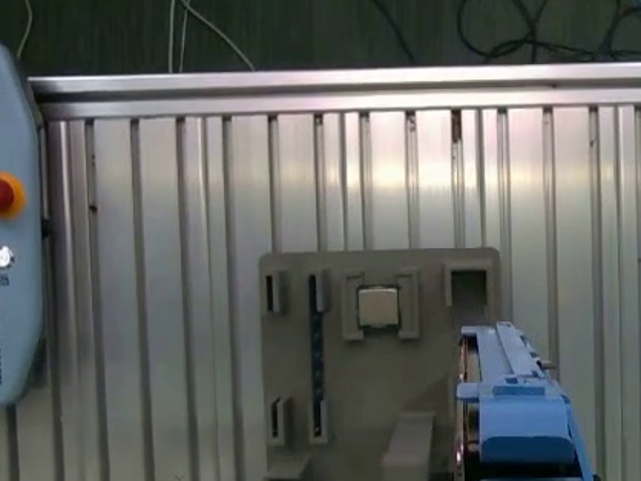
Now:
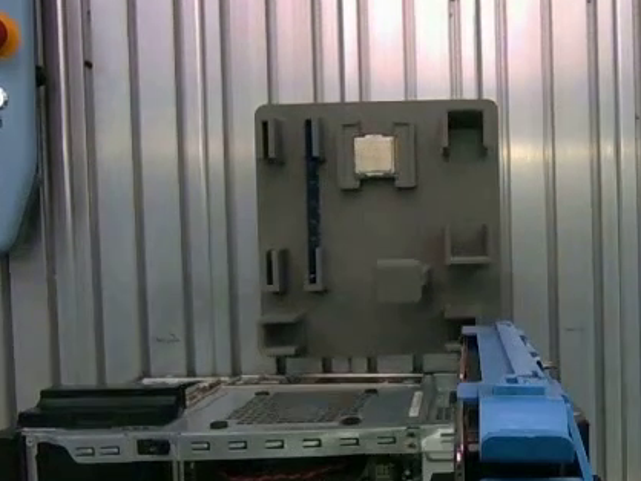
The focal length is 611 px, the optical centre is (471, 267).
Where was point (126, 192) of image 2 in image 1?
[131, 338]
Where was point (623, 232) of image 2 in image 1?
[626, 376]
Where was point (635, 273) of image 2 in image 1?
[638, 416]
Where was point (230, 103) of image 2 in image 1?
[234, 251]
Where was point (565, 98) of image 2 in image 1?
[568, 244]
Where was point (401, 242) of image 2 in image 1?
[405, 391]
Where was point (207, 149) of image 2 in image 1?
[212, 296]
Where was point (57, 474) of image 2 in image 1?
out of view
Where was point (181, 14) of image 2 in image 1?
[185, 161]
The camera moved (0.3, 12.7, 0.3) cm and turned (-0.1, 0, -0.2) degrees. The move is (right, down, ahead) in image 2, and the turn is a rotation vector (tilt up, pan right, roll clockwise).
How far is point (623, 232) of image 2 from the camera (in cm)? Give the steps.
Match in image 1: (626, 376)
Lens distortion: small
Corrected for the turn = (626, 376) rotated by (0.1, 0, 0.2) degrees = (626, 375)
Parallax in y = 375 - 232 = 143 px
Pixels from centre = 375 - 267 = 108 px
Depth = (focal length × move down - pixels from centre × move ahead) / parallax = (611 × 12.7 - 108 × 0.3) / 143 = (7759.7 - 32.4) / 143 = 7727.3 / 143 = 54.0 cm
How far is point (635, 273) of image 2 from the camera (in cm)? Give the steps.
Match in image 1: (638, 416)
Lens distortion: small
Corrected for the turn = (638, 416) rotated by (0.1, 0, 0.2) degrees = (637, 415)
Parallax in y = 415 - 273 = 142 px
Pixels from centre = 415 - 267 = 148 px
Depth = (focal length × move down - pixels from centre × move ahead) / parallax = (611 × 12.7 - 148 × 0.3) / 142 = (7759.7 - 44.4) / 142 = 7715.3 / 142 = 54.3 cm
